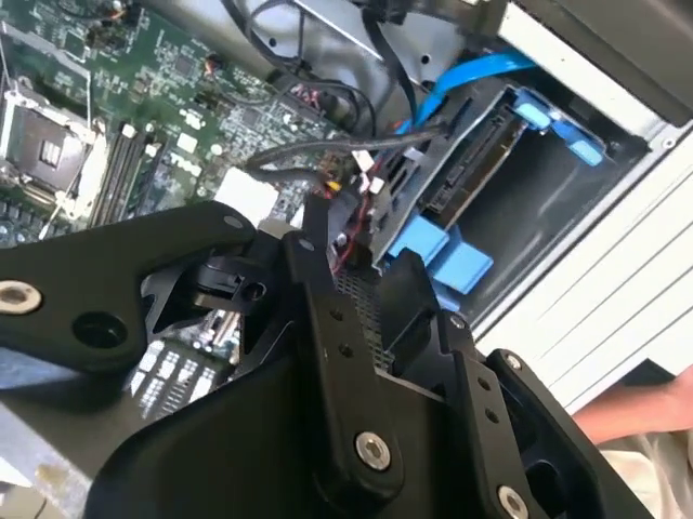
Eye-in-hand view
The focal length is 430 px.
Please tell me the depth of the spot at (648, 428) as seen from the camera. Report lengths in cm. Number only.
58.9
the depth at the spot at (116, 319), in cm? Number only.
6.8
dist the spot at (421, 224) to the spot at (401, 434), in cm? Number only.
15.1
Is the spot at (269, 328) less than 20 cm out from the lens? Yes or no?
yes
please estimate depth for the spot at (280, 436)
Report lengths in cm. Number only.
6.9
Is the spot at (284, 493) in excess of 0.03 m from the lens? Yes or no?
yes
